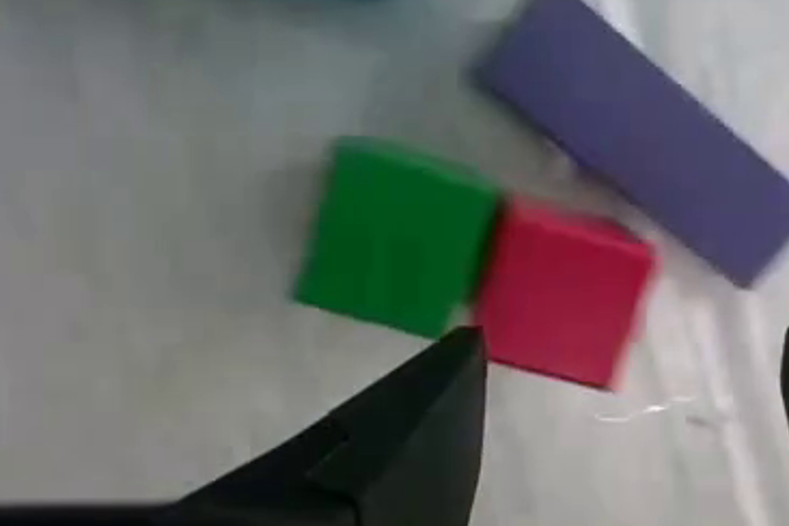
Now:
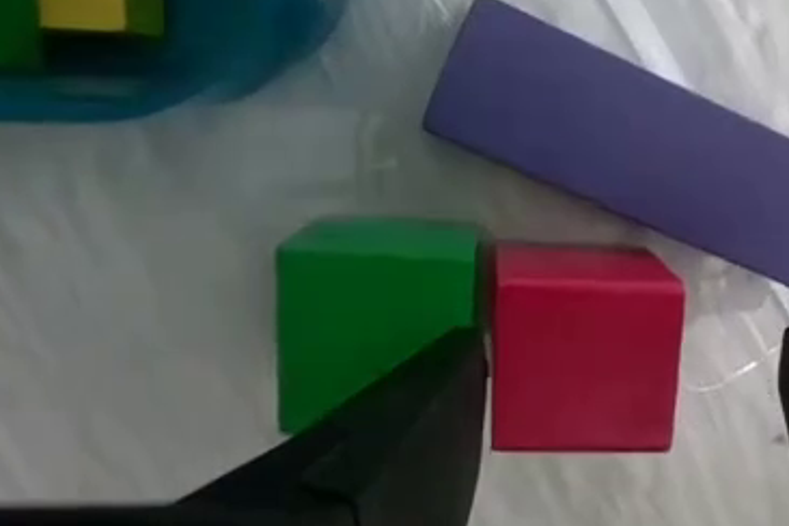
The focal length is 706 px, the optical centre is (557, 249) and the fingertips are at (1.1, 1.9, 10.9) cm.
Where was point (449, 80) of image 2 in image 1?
[511, 44]
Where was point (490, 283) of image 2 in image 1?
[502, 218]
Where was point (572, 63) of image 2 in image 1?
[612, 55]
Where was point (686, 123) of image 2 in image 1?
[689, 129]
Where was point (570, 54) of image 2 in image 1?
[612, 48]
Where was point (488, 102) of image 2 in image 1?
[534, 69]
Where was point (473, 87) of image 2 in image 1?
[532, 54]
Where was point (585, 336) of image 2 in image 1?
[569, 277]
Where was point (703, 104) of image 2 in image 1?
[706, 117]
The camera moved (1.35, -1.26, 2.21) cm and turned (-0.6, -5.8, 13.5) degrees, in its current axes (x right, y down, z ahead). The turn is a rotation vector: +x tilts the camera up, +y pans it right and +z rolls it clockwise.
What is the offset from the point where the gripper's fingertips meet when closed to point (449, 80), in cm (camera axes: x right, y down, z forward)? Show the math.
In image 1: (511, 44)
Lens distortion: small
Without the rotation = (511, 44) rotated by (0.6, 5.8, -13.5) degrees = (534, 45)
Disparity in x = 534 − 449 = 85 px
Pixels from centre = 534 − 557 = -23 px
Depth = (focal length × move right − pixels from centre × move ahead) / disparity = (706 × 1.35 − (-23) × 2.21) / 85 = (953.1 − (-50.83)) / 85 = 1003.93 / 85 = 11.8 cm
Right of the camera = (x − centre x) × depth / focal length = (449 − 557) × 11.8 / 706 = -1.8 cm
Down from the camera = (y − centre y) × depth / focal length = (80 − 249) × 11.8 / 706 = -2.8 cm
From the fingertips = (right, down, depth) − fingertips = (-1.8, -2.8, 11.8) − (1.1, 1.9, 10.9) = (-2.9, -4.7, 0.9) cm
If I closed now, would that point be between the fingertips? no
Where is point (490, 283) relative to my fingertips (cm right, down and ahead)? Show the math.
In image 1: (502, 218)
Lens distortion: small
Without the rotation = (502, 218) rotated by (0.6, 5.8, -13.5) degrees = (566, 216)
Disparity in x = 566 − 490 = 76 px
Pixels from centre = 566 − 557 = 9 px
Depth = (focal length × move right − pixels from centre × move ahead) / disparity = (706 × 1.35 − 9 × 2.21) / 76 = (953.1 − 19.89) / 76 = 933.21 / 76 = 12.3 cm
Right of the camera = (x − centre x) × depth / focal length = (490 − 557) × 12.3 / 706 = -1.2 cm
Down from the camera = (y − centre y) × depth / focal length = (283 − 249) × 12.3 / 706 = 0.6 cm
From the fingertips = (right, down, depth) − fingertips = (-1.2, 0.6, 12.3) − (1.1, 1.9, 10.9) = (-2.3, -1.3, 1.4) cm
If I closed now, would that point be between the fingertips? no
